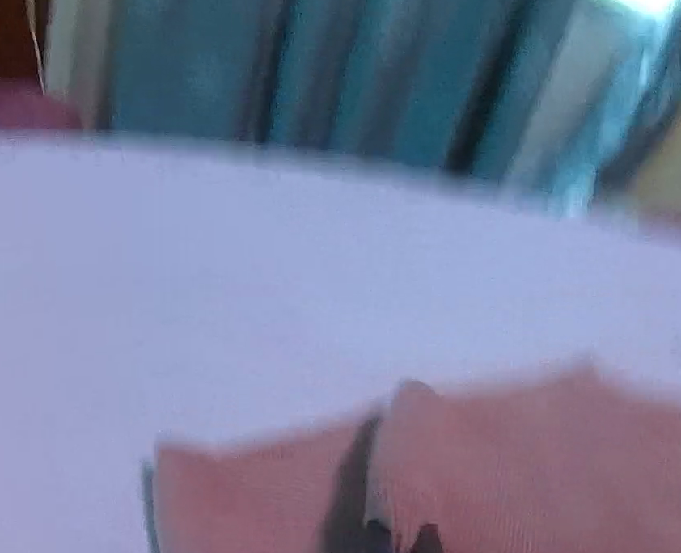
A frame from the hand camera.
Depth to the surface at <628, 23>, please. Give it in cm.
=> 122.4 cm
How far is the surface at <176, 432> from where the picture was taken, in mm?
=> 195 mm
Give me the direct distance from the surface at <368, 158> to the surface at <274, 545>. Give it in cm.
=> 119.5 cm
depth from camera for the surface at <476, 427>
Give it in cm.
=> 20.9 cm
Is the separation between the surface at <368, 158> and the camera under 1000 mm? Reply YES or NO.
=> NO
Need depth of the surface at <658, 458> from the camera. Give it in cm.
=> 21.7 cm
